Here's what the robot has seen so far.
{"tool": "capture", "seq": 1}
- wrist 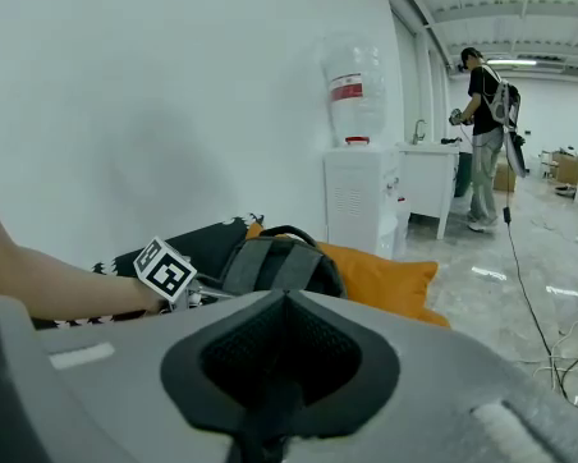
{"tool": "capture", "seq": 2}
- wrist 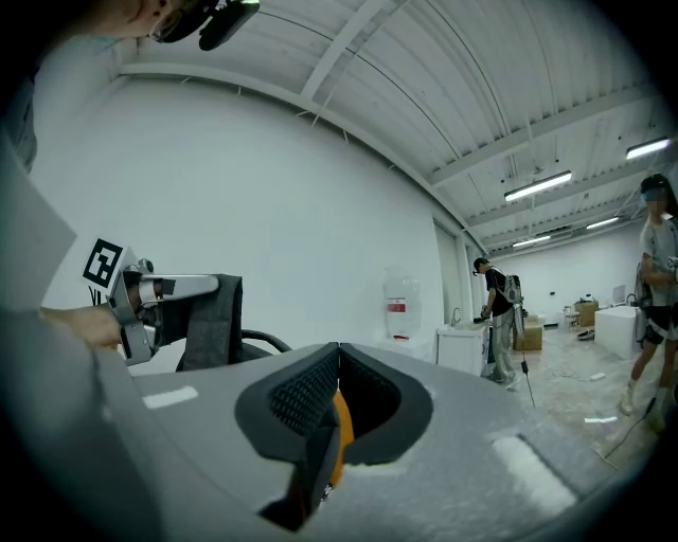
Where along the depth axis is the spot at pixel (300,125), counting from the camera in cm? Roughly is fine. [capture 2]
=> About 113 cm from the camera.
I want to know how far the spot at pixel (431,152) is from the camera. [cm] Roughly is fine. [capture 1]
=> Close to 126 cm.
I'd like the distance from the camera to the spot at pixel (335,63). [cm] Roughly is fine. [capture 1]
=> Depth: 66 cm.
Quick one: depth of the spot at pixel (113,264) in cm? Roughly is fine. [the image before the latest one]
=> 47 cm.
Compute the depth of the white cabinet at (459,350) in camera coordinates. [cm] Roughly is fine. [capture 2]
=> Its depth is about 139 cm.
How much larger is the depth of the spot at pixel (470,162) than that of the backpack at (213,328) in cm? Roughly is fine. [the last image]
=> Estimated 126 cm.
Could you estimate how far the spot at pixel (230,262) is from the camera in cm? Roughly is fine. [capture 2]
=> The camera is 73 cm from the spot at pixel (230,262).
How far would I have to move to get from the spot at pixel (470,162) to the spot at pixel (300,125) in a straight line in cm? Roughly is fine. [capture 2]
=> 198 cm
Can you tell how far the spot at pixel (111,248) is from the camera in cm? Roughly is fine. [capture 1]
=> 46 cm or so.
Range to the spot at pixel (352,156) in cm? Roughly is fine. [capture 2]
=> 141 cm.
